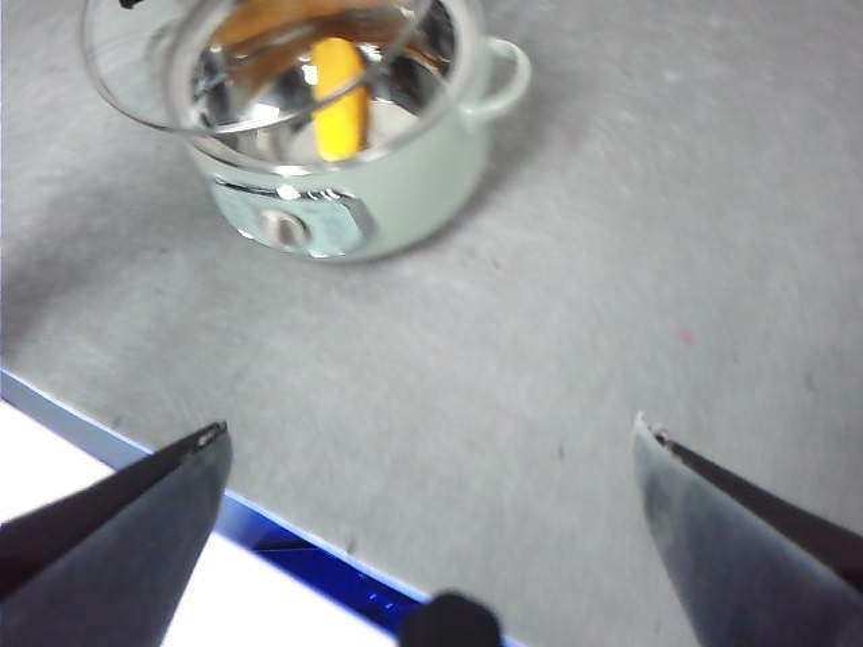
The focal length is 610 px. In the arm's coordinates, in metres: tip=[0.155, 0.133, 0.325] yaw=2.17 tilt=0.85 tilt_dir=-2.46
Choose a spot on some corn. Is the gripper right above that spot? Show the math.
Corn: pixel (337, 116)
Where the gripper would land: (481, 573)
Error right in the image: about -0.105 m
Error up in the image: about 0.333 m
Image right, in the arm's axes = (cos(yaw), sin(yaw)) = (cos(2.17), sin(2.17)) = (-0.564, 0.826)
Image up, in the arm's axes = (-sin(yaw), cos(yaw)) = (-0.826, -0.564)
Move = error right * image right + error up * image up = -0.105 * (-0.564, 0.826) + 0.333 * (-0.826, -0.564) = (-0.216, -0.275) m
Target = tip + move = (0.155, 0.133) + (-0.216, -0.275) = (-0.061, -0.142) m
Length of the move = sqrt((-0.216)^2 + (-0.275)^2) = 0.350 m
Lined up (within 0.02 m)? 0.350 >= 0.02, so no
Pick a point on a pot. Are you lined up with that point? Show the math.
Pot: pixel (390, 177)
Where the gripper would land: (481, 573)
Error right in the image: about -0.055 m
Error up in the image: about 0.247 m
Image right, in the arm's axes = (cos(yaw), sin(yaw)) = (cos(2.17), sin(2.17)) = (-0.564, 0.826)
Image up, in the arm's axes = (-sin(yaw), cos(yaw)) = (-0.826, -0.564)
Move = error right * image right + error up * image up = -0.055 * (-0.564, 0.826) + 0.247 * (-0.826, -0.564) = (-0.173, -0.185) m
Target = tip + move = (0.155, 0.133) + (-0.173, -0.185) = (-0.018, -0.052) m
Length of the move = sqrt((-0.173)^2 + (-0.185)^2) = 0.253 m
Lined up (within 0.02 m)? 0.253 >= 0.02, so no
